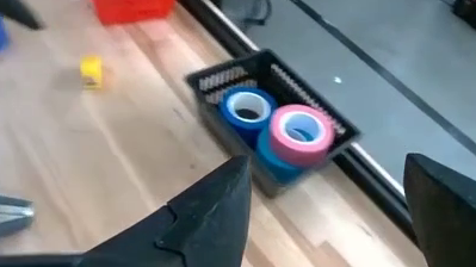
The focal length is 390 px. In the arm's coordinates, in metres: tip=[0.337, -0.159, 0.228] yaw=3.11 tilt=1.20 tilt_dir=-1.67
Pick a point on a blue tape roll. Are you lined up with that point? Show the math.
Blue tape roll: at (247, 109)
Going straight down, the gripper lands: below the picture
Error right in the picture ≈ -0.027 m
Error up in the picture ≈ 0.245 m
Picture right, in the arm's axes = (cos(yaw), sin(yaw)) = (cos(3.11), sin(3.11)) = (-1.000, 0.032)
Picture up, in the arm's axes = (-sin(yaw), cos(yaw)) = (-0.032, -1.000)
Move = error right × picture right + error up × picture up = -0.027 × (-1.000, 0.032) + 0.245 × (-0.032, -1.000) = (0.019, -0.246) m
New position = tip + move = (0.337, -0.159) + (0.019, -0.246) = (0.356, -0.405) m
Length of the move = √(0.019² + (-0.246)²) = 0.247 m
Lined up (within 0.02 m)? 0.247 ≥ 0.02, so no
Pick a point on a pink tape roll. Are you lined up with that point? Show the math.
Pink tape roll: at (303, 130)
Going straight down, the gripper lands: below the picture
Error right in the picture ≈ 0.033 m
Error up in the picture ≈ 0.207 m
Picture right, in the arm's axes = (cos(yaw), sin(yaw)) = (cos(3.11), sin(3.11)) = (-1.000, 0.032)
Picture up, in the arm's axes = (-sin(yaw), cos(yaw)) = (-0.032, -1.000)
Move = error right × picture right + error up × picture up = 0.033 × (-1.000, 0.032) + 0.207 × (-0.032, -1.000) = (-0.040, -0.206) m
New position = tip + move = (0.337, -0.159) + (-0.040, -0.206) = (0.297, -0.365) m
Length of the move = √((-0.040)² + (-0.206)²) = 0.210 m
Lined up (within 0.02 m)? 0.210 ≥ 0.02, so no
